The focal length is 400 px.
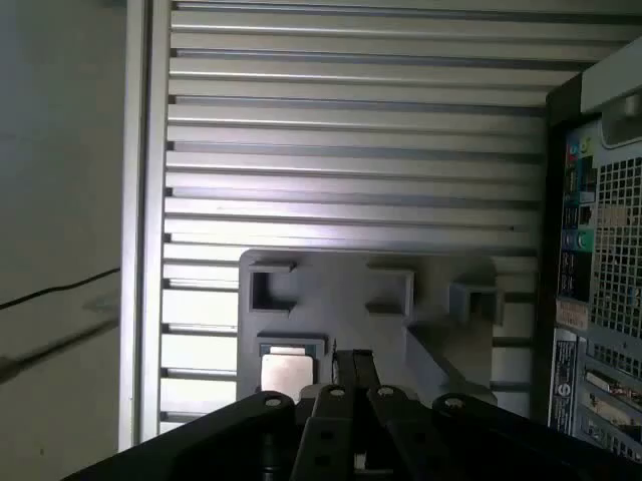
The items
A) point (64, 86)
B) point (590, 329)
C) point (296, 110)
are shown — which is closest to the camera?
point (590, 329)

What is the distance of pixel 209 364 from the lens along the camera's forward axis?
348mm

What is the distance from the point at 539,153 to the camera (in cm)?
33.4

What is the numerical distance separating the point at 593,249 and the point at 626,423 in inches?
4.71

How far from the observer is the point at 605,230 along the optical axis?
26.8 cm

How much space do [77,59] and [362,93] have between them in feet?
3.94

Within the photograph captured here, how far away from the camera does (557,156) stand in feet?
1.03

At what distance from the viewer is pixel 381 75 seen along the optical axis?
1.098 feet

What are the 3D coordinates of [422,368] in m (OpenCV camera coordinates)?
(0.070, 0.086, 0.275)

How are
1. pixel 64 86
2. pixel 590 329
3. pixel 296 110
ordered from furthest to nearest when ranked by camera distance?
pixel 64 86 → pixel 296 110 → pixel 590 329

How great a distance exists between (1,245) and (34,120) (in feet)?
1.27

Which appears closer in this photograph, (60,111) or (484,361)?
(484,361)

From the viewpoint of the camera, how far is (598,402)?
0.963 feet

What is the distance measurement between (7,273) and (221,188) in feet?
4.00

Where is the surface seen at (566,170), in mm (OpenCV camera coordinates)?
(194, -59, 311)

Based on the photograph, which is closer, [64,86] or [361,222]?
[361,222]

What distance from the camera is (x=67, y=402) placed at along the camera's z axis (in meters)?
1.20

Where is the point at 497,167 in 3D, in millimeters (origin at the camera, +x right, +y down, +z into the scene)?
(149, -66, 336)

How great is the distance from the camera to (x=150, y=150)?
341 mm

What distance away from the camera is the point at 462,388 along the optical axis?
207 mm

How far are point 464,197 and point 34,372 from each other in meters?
1.39

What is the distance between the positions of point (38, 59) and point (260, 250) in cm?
127.3

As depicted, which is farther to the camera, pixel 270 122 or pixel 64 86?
pixel 64 86
